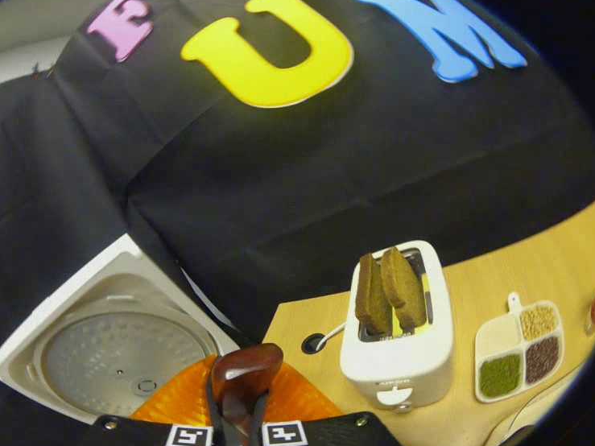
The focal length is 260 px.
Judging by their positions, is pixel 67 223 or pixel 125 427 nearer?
pixel 125 427

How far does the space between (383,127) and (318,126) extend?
0.383 feet

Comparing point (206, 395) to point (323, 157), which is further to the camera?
point (323, 157)

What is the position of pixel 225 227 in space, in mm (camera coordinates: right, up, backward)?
(-161, -10, -565)

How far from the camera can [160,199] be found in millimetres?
553

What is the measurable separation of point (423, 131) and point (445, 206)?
0.156 metres

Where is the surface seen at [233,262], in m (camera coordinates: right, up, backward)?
(-0.152, -0.108, -0.599)

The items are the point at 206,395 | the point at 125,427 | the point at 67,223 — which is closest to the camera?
the point at 125,427

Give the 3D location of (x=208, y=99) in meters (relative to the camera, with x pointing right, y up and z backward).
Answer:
(-0.162, 0.292, -0.454)

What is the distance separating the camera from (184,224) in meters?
0.572

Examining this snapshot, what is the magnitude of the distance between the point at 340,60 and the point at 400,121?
15.3cm

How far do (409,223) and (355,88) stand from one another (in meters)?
0.291

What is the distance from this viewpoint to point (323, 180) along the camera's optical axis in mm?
482

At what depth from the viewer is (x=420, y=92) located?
1.172 ft

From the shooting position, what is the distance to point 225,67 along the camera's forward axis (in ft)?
1.356

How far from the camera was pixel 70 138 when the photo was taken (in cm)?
43.7

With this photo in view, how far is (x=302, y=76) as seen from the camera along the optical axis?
39.6 centimetres

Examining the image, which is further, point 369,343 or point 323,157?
point 323,157

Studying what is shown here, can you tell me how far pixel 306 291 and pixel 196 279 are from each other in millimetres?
298

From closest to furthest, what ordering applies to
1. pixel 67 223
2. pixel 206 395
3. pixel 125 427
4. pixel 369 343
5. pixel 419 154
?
pixel 125 427 → pixel 206 395 → pixel 369 343 → pixel 419 154 → pixel 67 223

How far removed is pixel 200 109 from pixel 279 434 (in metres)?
0.570

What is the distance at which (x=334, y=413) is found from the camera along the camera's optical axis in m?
0.074

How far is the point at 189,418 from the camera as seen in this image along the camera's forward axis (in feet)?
0.200
